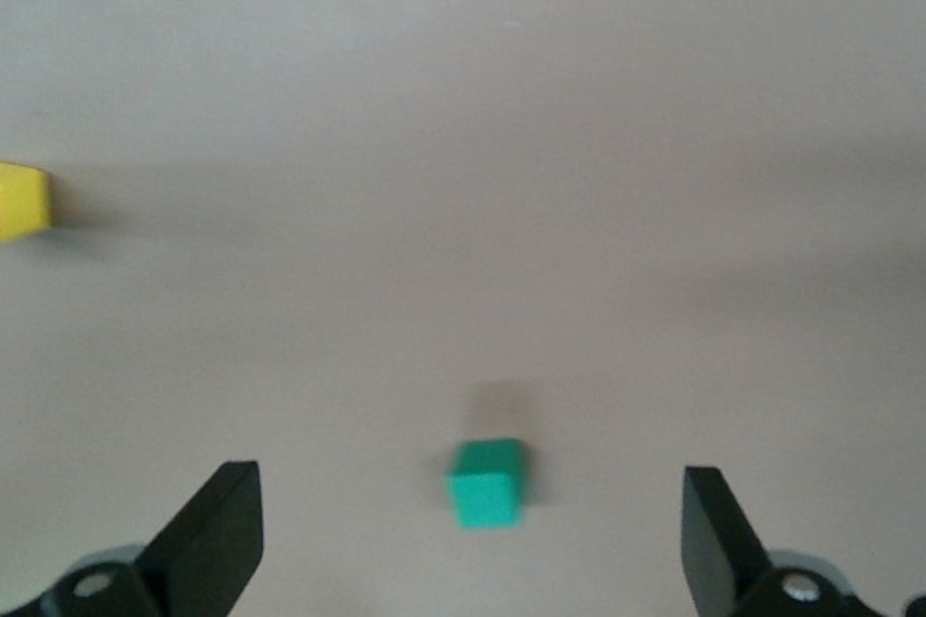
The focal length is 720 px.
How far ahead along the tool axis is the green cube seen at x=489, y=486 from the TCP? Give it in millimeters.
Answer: 373
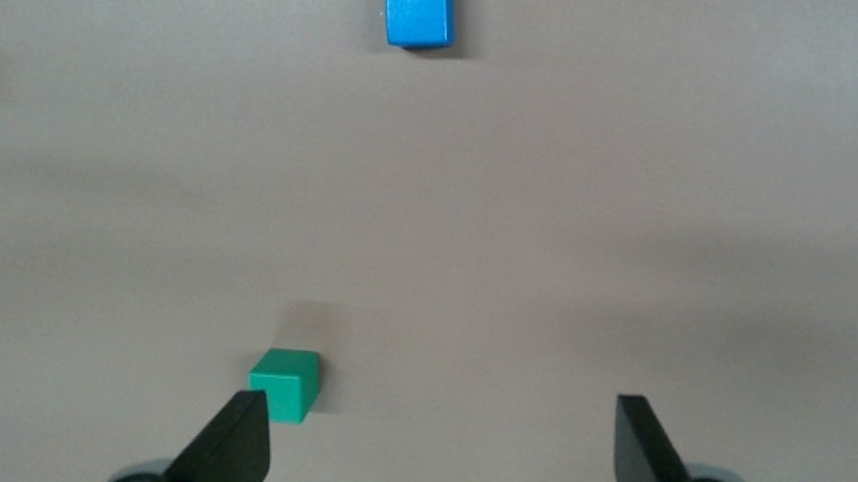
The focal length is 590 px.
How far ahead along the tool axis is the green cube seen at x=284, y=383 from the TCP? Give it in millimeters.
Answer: 363
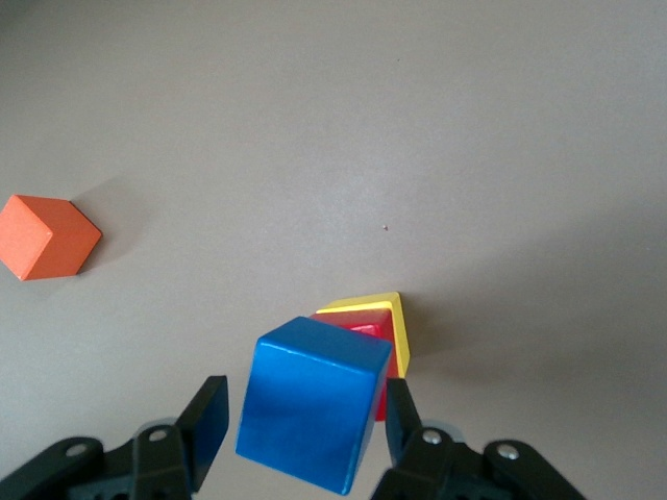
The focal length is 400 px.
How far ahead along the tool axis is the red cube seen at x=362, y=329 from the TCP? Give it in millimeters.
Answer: 33
